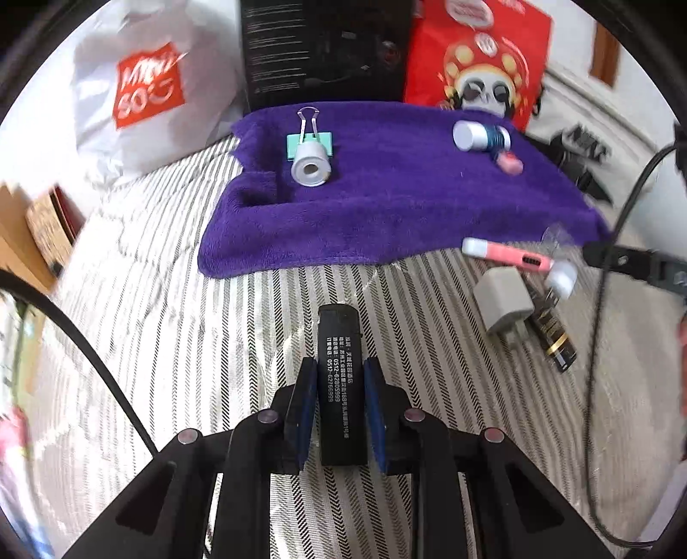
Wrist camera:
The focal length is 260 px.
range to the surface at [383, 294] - 15.3 centimeters
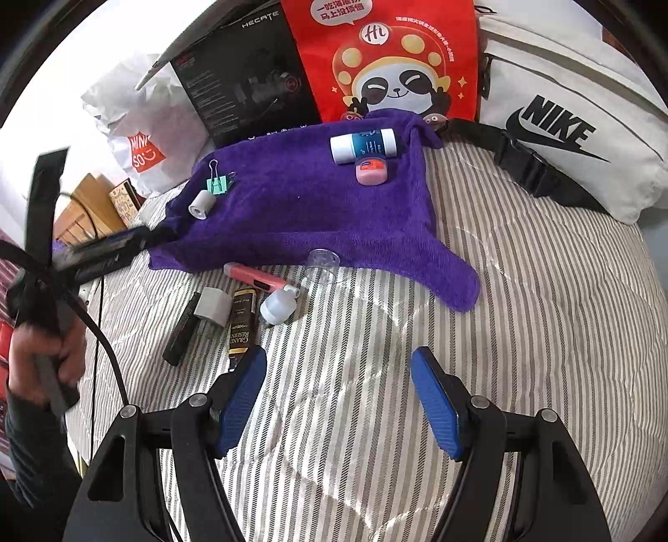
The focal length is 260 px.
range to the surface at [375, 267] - 21.0 centimeters
